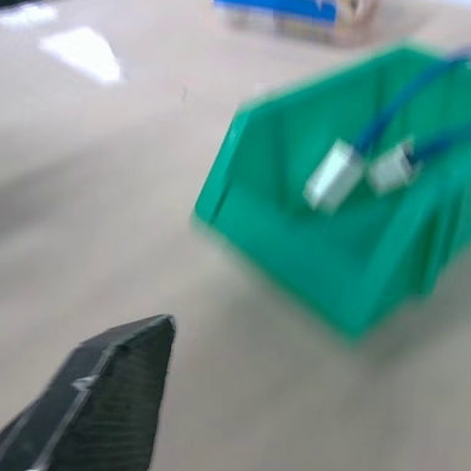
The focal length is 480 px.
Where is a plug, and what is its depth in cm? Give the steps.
Position in the image: (340, 171)
Endpoints: (313, 208), (355, 151)
Size in pixels = √((355 − 313)² + (208 − 151)²) = 71 px
Physical size ≈ 4.1 cm
Distance from the camera = focal length × physical size / size in pixels = 480 × 4.1 / 71 = 27.7 cm
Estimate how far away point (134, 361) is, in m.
0.079
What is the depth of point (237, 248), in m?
0.239
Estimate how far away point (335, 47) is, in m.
0.499
